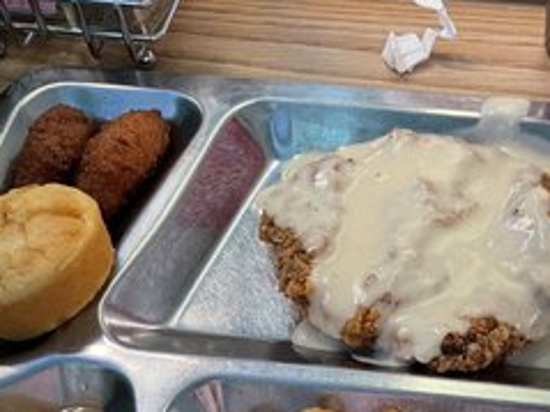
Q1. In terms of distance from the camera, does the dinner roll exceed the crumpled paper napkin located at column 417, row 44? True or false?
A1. False

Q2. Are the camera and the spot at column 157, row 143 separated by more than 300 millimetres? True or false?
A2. True

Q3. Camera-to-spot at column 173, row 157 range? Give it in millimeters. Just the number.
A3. 625

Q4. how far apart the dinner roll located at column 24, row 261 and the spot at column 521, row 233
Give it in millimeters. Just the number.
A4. 174

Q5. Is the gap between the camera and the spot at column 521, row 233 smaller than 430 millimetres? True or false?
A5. False

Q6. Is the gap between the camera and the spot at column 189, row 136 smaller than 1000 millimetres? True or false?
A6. True

